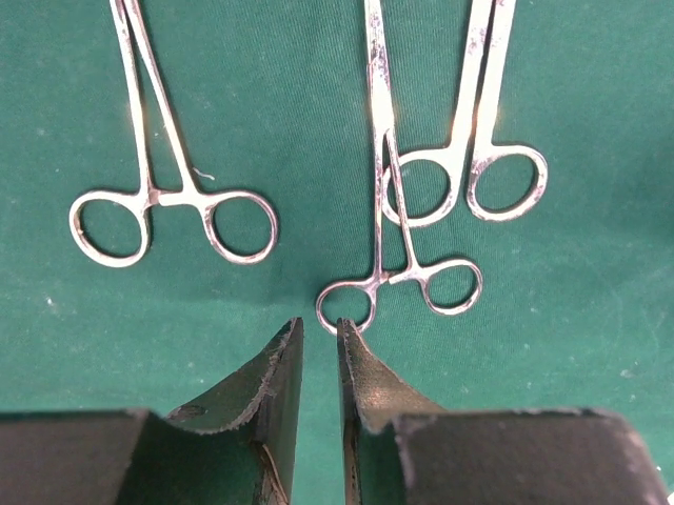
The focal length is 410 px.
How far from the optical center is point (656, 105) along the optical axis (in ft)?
0.41

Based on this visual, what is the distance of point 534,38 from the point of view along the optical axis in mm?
112

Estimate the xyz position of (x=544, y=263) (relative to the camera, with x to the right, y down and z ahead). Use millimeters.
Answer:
(78, 3, 159)

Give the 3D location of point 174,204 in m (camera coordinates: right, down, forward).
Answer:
(-0.054, -0.016, 0.130)

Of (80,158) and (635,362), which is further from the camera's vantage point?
(635,362)

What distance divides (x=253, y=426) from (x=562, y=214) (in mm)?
131

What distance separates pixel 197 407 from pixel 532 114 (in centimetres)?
12.1

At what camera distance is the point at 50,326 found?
0.15 metres

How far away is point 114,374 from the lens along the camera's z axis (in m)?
0.17

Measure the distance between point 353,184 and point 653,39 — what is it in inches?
3.70

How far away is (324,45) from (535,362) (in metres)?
0.17

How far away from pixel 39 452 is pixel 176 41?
0.10 meters

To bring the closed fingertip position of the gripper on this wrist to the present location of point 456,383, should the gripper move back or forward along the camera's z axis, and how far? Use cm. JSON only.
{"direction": "forward", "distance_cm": 4.9}

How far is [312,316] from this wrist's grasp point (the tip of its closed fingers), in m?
0.02

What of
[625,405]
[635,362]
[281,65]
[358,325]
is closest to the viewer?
[281,65]

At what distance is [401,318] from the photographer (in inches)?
6.66

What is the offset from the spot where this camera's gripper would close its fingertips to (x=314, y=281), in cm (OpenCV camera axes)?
(-0.3, -1.5, 0.6)

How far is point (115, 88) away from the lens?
0.11 m

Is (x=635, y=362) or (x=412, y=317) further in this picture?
(x=635, y=362)

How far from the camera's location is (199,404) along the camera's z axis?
0.248ft

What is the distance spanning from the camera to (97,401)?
18.2 centimetres

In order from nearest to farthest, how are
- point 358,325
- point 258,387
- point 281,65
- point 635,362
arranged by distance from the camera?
point 258,387 → point 281,65 → point 358,325 → point 635,362

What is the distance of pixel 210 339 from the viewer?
166mm

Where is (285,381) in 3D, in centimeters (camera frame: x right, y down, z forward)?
(-1.3, 2.7, 8.9)

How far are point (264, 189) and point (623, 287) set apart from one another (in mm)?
152

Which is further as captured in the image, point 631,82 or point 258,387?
point 631,82

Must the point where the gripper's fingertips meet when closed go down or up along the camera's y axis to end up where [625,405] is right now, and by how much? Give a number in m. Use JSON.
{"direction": "down", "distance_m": 0.058}
